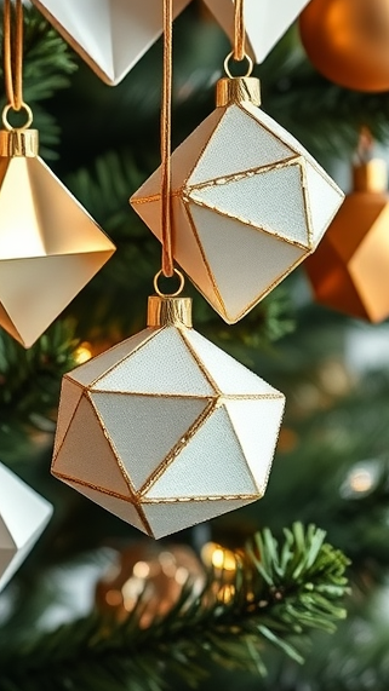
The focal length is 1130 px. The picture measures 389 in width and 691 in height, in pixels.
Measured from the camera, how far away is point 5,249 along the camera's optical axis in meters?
0.38

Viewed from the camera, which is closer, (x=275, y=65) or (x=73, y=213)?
(x=73, y=213)

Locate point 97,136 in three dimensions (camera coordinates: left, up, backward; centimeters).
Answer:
(6, 13, -68)

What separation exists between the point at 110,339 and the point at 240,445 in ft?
0.75

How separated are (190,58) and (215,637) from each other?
1.34 feet

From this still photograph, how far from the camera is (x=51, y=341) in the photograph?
46 cm

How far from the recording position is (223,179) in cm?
36

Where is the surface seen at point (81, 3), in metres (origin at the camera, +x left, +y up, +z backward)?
(0.04, 0.13, -0.41)

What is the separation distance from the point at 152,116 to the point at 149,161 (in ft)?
0.30

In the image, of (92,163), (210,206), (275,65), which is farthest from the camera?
(92,163)

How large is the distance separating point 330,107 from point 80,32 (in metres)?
0.19

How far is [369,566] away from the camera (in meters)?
0.62

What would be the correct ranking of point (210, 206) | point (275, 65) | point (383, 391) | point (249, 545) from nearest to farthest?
point (210, 206)
point (249, 545)
point (275, 65)
point (383, 391)

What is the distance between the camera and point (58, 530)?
705 mm

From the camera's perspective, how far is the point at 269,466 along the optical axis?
37cm

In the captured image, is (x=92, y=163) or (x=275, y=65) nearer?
(x=275, y=65)

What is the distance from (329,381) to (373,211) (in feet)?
1.33

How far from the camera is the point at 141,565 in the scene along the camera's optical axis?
2.18ft

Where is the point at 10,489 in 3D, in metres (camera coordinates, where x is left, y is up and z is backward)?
(0.07, -0.06, -0.46)

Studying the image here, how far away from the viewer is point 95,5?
408 mm

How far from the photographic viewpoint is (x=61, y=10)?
402 millimetres

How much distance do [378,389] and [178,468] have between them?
54 centimetres

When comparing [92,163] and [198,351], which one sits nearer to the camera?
[198,351]
